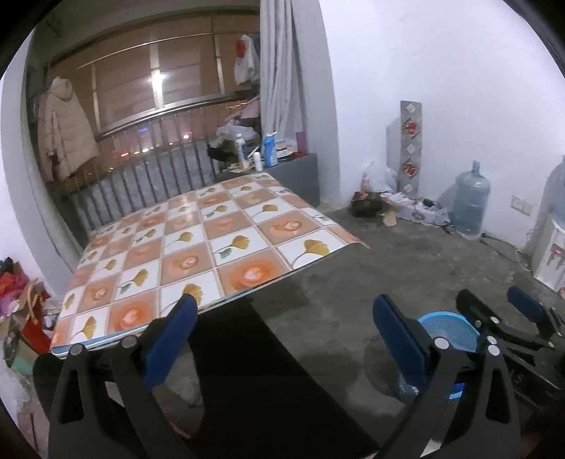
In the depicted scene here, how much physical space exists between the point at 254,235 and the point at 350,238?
0.516 ft

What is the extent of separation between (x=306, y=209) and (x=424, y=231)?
3.228 ft

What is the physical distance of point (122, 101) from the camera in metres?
1.485

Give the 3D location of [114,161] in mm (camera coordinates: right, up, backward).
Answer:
(-1781, 802, -1702)

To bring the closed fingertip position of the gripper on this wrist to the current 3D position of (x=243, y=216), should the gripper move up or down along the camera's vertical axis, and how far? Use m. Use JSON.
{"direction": "up", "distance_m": 0.077}

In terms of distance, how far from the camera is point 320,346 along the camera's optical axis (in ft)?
1.922

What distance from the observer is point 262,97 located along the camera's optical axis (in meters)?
1.346

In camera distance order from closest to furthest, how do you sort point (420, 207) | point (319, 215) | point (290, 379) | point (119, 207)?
point (290, 379) < point (319, 215) < point (420, 207) < point (119, 207)

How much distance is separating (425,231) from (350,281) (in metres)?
0.625

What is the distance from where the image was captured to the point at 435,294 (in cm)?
64.5

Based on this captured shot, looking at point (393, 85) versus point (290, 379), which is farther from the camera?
point (393, 85)

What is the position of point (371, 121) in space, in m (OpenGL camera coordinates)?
(0.640, 0.826, -1.308)

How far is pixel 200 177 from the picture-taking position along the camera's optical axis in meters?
2.299

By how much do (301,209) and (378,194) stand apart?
3.503 ft

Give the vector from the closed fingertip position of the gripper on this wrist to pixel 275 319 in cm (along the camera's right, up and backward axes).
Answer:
(-2.1, -24.5, -57.2)

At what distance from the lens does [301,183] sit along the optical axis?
4.435 feet

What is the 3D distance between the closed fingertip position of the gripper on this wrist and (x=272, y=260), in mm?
168

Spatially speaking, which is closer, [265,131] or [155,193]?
[265,131]

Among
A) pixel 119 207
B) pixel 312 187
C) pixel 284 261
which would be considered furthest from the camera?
pixel 119 207

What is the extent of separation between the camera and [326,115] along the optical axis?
1250 mm

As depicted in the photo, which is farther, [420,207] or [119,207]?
[119,207]

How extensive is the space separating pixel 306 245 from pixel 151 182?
2334mm

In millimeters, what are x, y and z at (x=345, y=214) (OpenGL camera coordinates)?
(400, 141, -1344)

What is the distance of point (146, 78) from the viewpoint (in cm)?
152.9

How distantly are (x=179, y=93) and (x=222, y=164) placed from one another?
40.31 inches

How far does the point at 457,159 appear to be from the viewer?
966mm

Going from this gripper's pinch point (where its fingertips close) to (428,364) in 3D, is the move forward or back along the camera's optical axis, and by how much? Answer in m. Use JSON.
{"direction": "back", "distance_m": 0.075}
